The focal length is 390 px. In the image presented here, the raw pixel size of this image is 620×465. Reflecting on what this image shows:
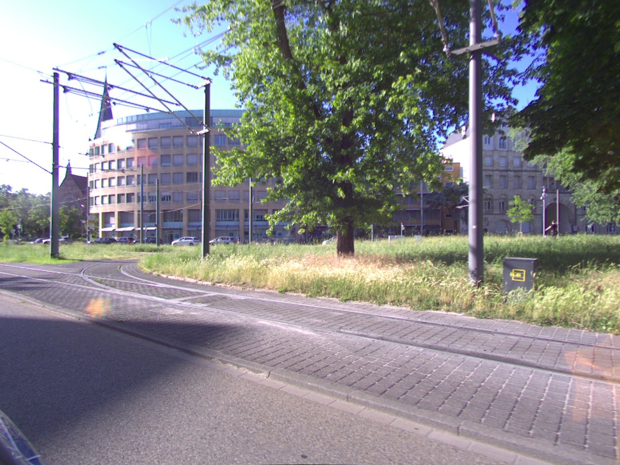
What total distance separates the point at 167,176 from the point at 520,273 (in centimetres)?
7636

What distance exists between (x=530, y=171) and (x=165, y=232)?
71198 mm

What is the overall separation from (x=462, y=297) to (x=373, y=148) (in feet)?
16.3

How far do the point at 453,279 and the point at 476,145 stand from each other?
2.83m

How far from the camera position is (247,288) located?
1035cm

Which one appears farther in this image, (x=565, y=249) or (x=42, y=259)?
(x=42, y=259)

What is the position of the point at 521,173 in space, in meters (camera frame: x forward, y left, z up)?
(72.88, -39.79, 10.89)

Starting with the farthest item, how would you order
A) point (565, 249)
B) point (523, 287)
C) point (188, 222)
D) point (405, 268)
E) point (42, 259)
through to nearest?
point (188, 222) > point (42, 259) > point (565, 249) > point (405, 268) > point (523, 287)

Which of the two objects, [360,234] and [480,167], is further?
[360,234]

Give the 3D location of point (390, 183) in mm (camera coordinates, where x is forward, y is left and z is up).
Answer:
(12914, -2699, 1582)

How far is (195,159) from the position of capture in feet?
246

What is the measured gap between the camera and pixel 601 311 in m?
6.15

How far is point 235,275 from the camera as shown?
11.6m

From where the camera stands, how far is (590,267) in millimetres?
9133

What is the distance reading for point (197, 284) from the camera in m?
11.7

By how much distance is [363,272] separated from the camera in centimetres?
968

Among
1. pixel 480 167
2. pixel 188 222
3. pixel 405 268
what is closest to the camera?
pixel 480 167

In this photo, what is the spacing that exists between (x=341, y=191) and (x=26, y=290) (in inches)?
353

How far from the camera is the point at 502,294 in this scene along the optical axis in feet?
23.9

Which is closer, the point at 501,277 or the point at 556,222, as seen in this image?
the point at 501,277

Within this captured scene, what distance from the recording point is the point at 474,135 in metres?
8.09

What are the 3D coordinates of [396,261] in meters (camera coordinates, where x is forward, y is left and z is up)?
(10.69, -2.39, -0.78)

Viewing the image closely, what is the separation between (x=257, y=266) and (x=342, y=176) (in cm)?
365
